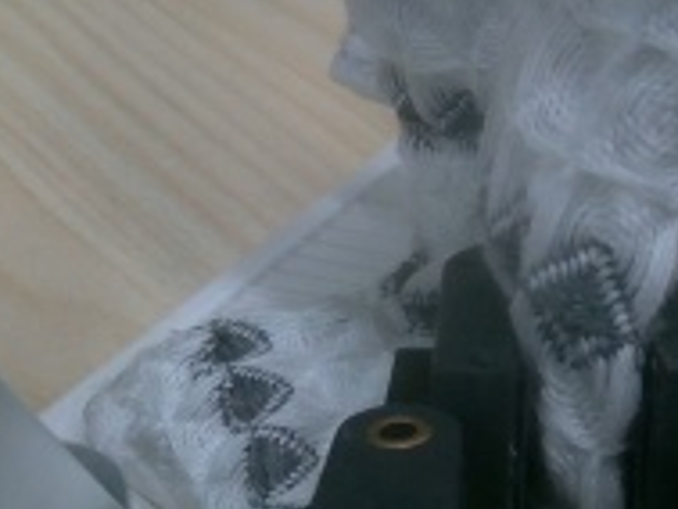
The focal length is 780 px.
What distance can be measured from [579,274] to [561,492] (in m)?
0.023

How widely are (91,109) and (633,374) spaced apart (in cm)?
15.5

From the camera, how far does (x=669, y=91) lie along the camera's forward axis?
0.065 meters

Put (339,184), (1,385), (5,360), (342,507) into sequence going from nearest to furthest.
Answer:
(342,507) → (1,385) → (5,360) → (339,184)

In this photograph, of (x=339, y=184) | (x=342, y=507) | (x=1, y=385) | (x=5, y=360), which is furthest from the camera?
(x=339, y=184)

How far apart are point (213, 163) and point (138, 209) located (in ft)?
0.064

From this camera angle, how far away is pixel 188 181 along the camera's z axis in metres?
0.181

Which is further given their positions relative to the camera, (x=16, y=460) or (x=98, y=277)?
(x=98, y=277)

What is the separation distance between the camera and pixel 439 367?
0.075 metres

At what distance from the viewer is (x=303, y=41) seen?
0.677ft

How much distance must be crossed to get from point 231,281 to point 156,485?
64mm

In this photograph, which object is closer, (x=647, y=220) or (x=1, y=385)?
(x=647, y=220)

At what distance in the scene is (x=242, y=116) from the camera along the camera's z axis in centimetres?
19.2

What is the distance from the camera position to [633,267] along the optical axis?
0.070m

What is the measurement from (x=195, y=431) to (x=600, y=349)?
0.058 meters

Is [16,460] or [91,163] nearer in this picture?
[16,460]

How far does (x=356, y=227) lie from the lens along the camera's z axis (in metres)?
0.171

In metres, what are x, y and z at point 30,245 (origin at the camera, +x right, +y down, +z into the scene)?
(-0.062, -0.002, 0.174)

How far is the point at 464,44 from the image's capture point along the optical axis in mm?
82

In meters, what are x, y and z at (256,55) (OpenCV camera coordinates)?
(-0.020, -0.050, 0.204)

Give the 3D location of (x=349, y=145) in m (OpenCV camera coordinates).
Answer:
(0.003, -0.026, 0.186)

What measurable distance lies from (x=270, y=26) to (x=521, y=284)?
151mm

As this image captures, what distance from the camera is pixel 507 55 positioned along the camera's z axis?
0.076m
